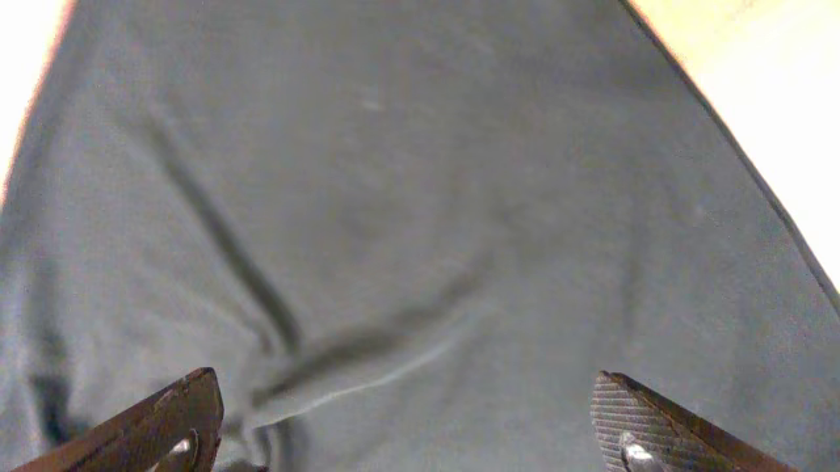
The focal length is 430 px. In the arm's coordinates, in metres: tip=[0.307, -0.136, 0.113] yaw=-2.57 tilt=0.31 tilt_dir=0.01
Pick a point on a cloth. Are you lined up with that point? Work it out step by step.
Cloth: at (410, 207)
Going straight down, the gripper lands at: (482, 241)
Gap right in the image ≈ -0.037 m
Gap up in the image ≈ 0.014 m
Image right, in the arm's axes = (cos(yaw), sin(yaw)) = (cos(-2.57), sin(-2.57)) = (-0.841, -0.541)
Image up, in the arm's axes = (-sin(yaw), cos(yaw)) = (0.541, -0.841)
Move = gap right × image right + gap up × image up = -0.037 × (-0.841, -0.541) + 0.014 × (0.541, -0.841) = (0.039, 0.008) m
New position = tip + move = (0.307, -0.136) + (0.039, 0.008) = (0.346, -0.128) m
Length of the move = √(0.039² + 0.008²) = 0.040 m
Lined up (within 0.02 m)? 0.040 ≥ 0.02, so no
